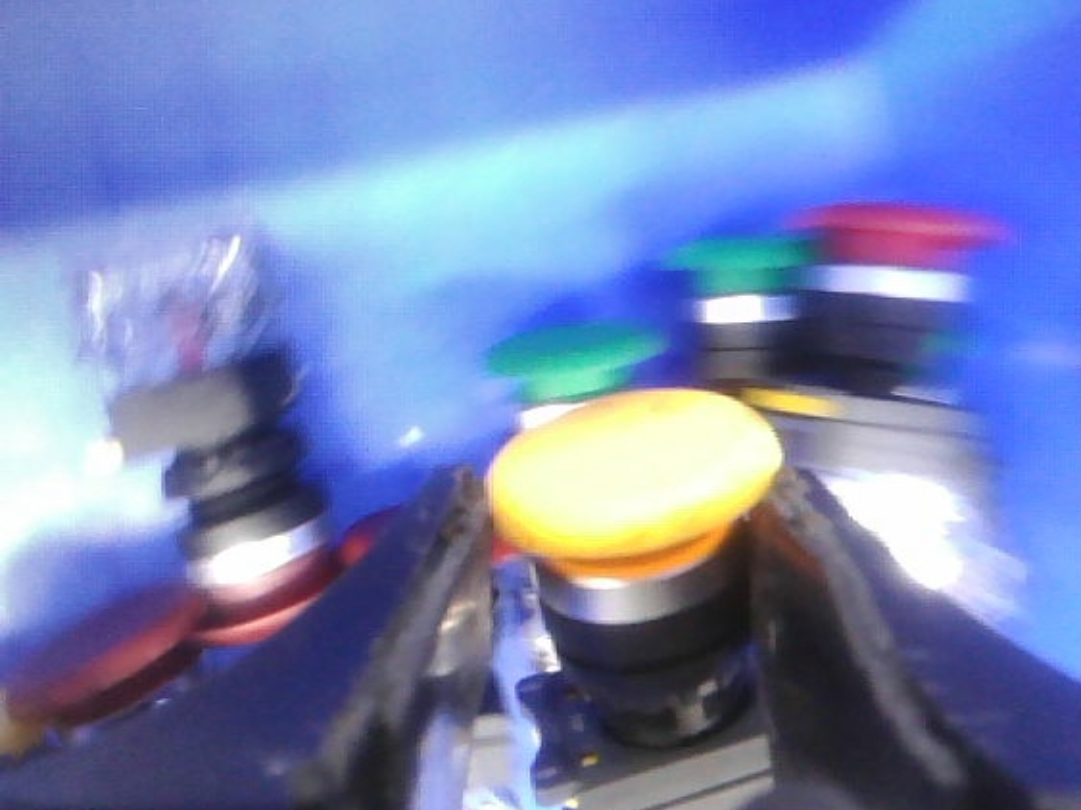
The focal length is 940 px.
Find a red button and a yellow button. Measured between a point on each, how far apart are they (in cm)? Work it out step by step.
Red button: at (864, 233), depth ≈ 20.5 cm
Yellow button: at (638, 473), depth ≈ 11.2 cm
Offset across the image ≈ 6.3 cm
Depth offset = 20.5 - 11.2 = 9.3 cm
Straight-line distance = √(offset across the image² + depth offset²) = √(6.3² + 9.3²) = 11.2 cm
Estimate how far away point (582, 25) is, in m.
0.229
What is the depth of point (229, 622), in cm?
18.7
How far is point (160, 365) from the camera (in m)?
0.184
